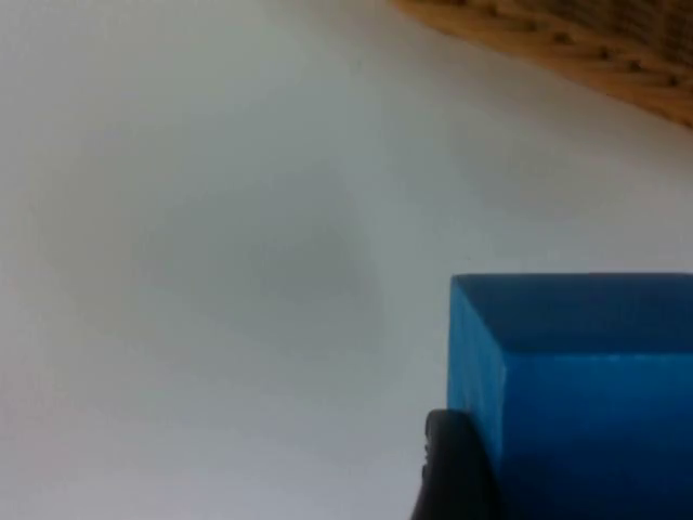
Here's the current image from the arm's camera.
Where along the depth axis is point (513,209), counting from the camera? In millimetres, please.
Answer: 285 mm
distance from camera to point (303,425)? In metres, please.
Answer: 0.276 m
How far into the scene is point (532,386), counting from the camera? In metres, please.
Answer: 0.089 m
